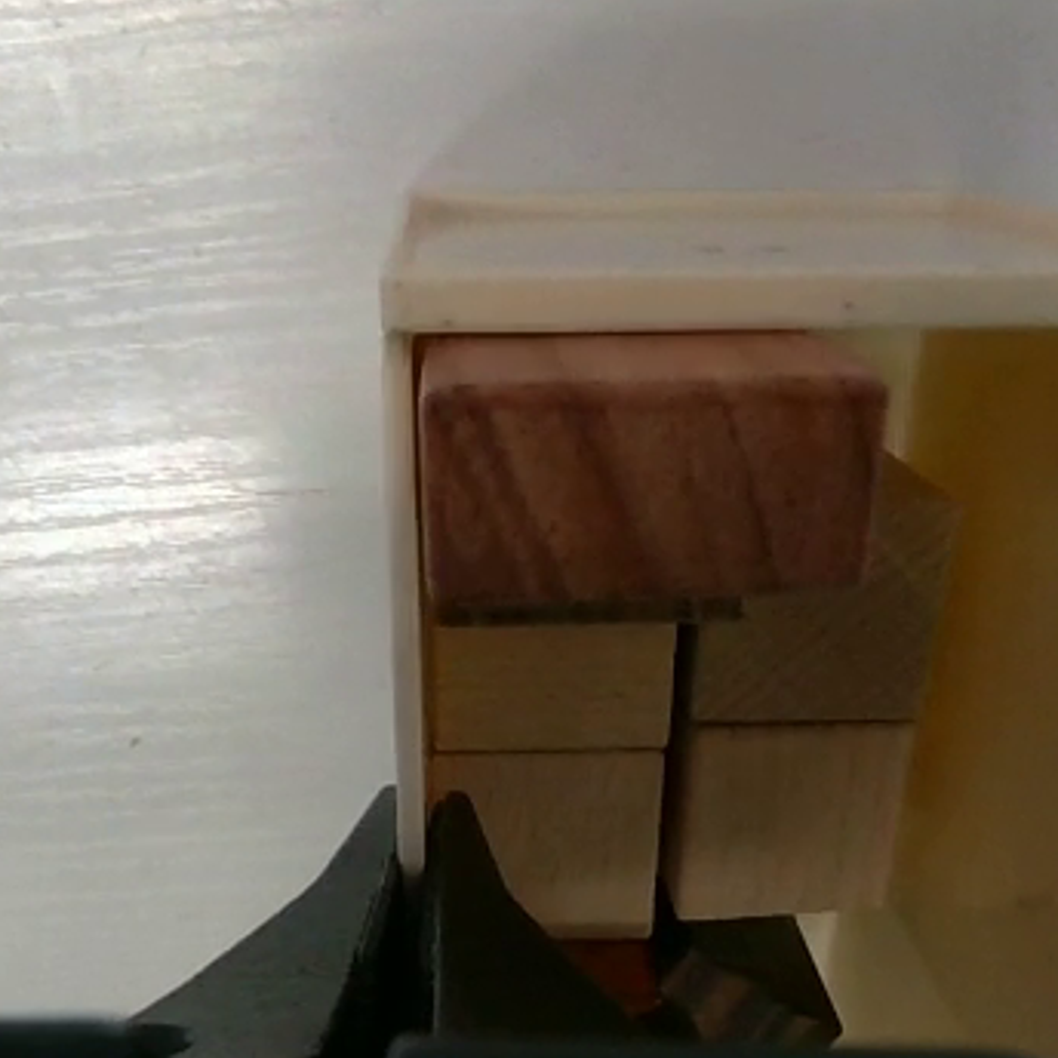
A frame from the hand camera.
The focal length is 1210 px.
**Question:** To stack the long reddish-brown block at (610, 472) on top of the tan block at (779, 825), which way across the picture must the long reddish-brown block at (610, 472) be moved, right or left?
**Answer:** Right.

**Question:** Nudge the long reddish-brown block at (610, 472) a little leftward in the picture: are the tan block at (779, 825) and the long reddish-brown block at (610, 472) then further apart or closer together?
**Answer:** Further apart.

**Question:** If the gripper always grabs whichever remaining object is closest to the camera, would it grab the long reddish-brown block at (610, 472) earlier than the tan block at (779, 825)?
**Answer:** Yes.

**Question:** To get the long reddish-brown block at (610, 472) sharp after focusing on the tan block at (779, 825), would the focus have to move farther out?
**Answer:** No.

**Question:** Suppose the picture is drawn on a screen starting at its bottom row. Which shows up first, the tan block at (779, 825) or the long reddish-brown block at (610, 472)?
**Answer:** The tan block.

